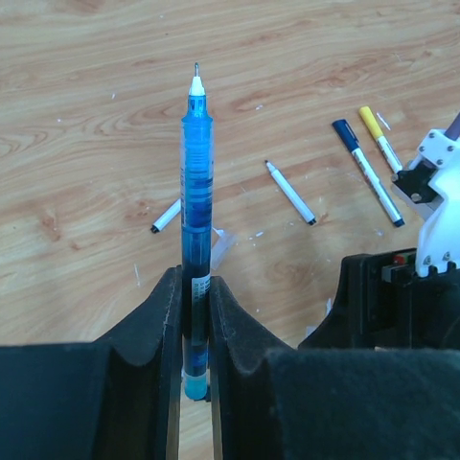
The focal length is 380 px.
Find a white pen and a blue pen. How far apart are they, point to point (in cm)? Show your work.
White pen: at (309, 216), depth: about 39.5 cm
Blue pen: at (342, 128), depth: about 43.0 cm
Gap across the image: about 11.4 cm
Depth gap = 43.0 - 39.5 = 3.5 cm
Straight-line distance = sqrt(gap across the image^2 + depth gap^2) = sqrt(11.4^2 + 3.5^2) = 11.9 cm
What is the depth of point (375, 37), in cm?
48.6
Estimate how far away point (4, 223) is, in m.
0.359
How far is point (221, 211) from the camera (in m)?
0.393
